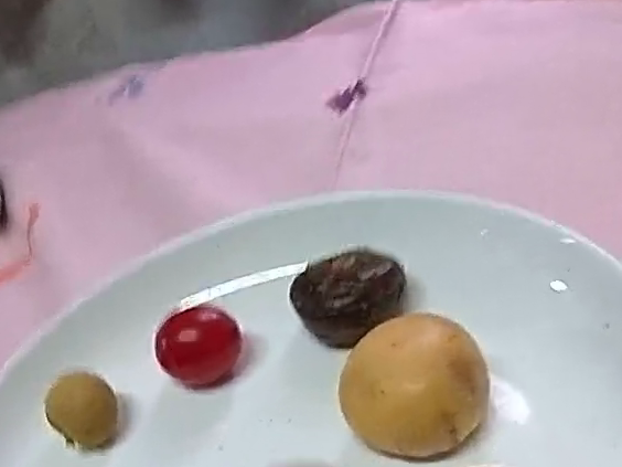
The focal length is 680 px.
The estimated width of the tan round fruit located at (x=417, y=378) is 4.4cm.
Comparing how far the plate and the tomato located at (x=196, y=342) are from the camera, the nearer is the plate.
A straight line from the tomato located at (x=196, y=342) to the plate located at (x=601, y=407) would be 14.0cm long.
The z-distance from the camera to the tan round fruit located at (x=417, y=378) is 19.1cm.
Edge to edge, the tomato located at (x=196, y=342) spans 3.2cm.
